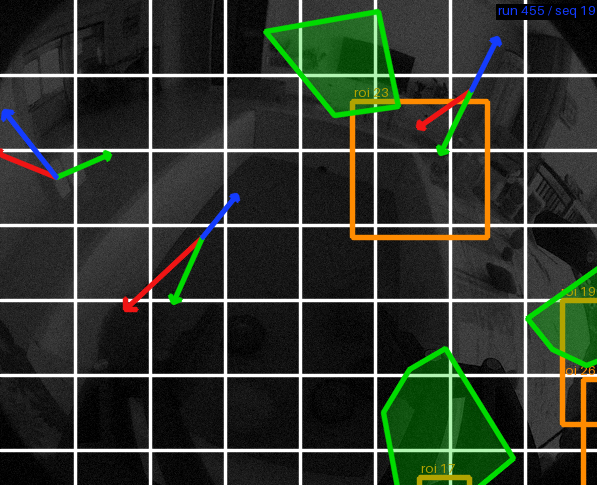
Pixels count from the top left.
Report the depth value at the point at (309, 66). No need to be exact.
Close to 2131 mm.
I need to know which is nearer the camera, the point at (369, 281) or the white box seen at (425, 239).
Closer: the point at (369, 281)
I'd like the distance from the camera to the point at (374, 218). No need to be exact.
Looks like 344 mm.
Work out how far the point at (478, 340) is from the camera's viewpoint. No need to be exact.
Roughly 227 mm.
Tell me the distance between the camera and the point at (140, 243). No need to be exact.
Around 197 mm.
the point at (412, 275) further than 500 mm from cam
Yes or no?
no
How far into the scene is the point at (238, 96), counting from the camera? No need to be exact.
Its depth is about 2257 mm.
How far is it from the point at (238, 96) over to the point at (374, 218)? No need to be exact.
Roughly 2715 mm.
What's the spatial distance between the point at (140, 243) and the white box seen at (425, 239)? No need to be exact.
Estimated: 301 mm.
